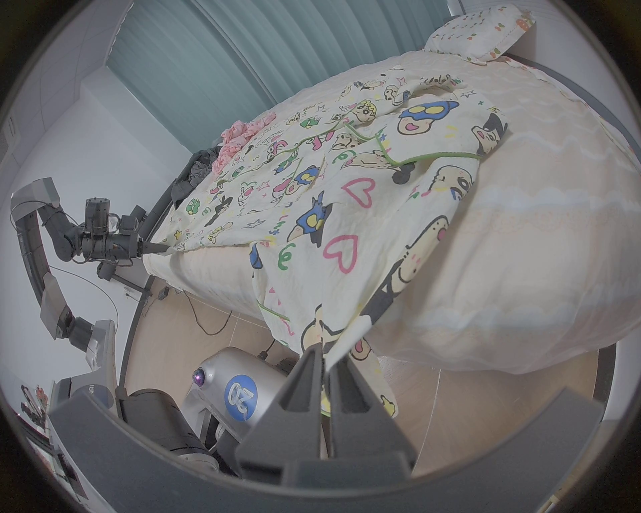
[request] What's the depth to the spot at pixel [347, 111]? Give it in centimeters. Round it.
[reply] 24
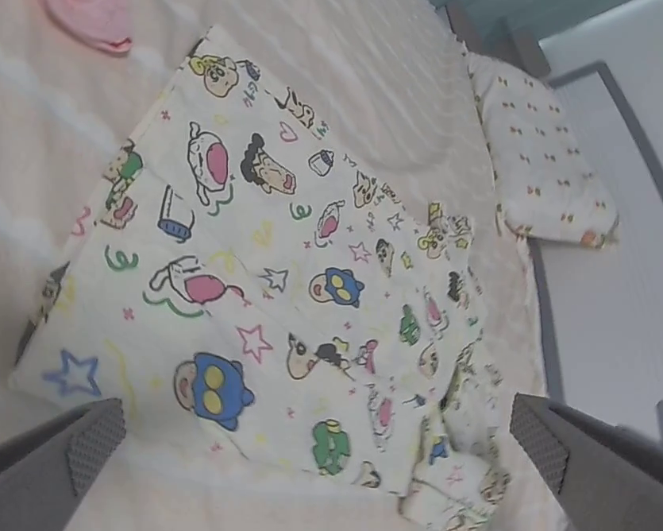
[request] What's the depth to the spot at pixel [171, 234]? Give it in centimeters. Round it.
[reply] 23
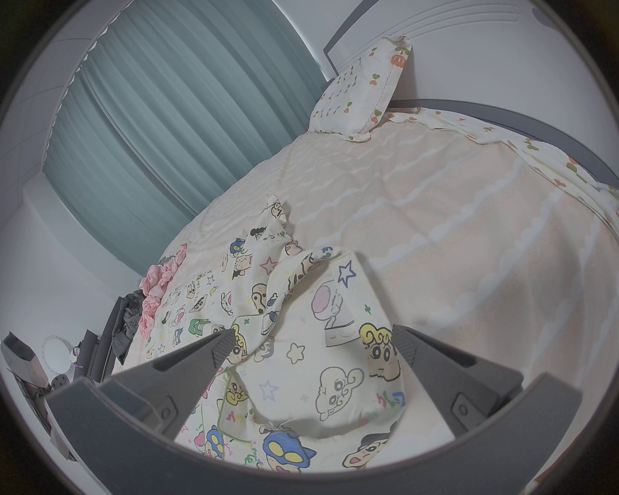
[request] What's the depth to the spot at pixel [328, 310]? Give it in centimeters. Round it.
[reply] 16
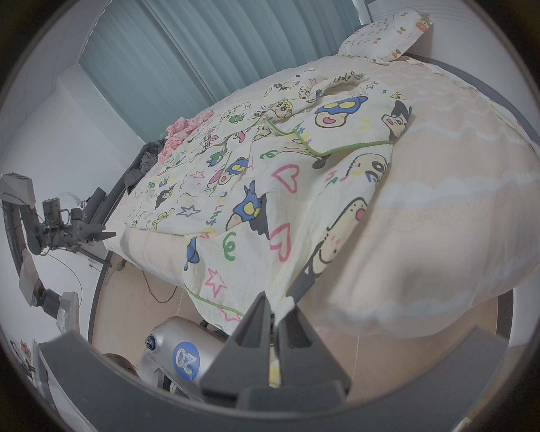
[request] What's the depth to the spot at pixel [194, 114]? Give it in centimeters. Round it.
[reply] 150
